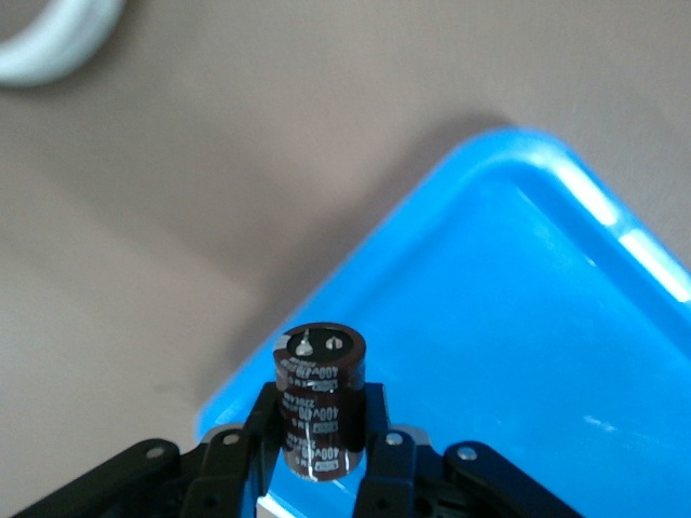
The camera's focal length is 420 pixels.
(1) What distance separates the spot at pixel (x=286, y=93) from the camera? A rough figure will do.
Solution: about 203 millimeters
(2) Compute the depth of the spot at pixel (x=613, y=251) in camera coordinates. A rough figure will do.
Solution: about 190 millimeters
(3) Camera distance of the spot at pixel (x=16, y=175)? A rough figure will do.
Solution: about 237 millimeters
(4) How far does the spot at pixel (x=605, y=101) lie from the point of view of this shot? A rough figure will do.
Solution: about 187 millimeters
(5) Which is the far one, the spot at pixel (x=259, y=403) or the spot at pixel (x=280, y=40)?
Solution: the spot at pixel (x=280, y=40)
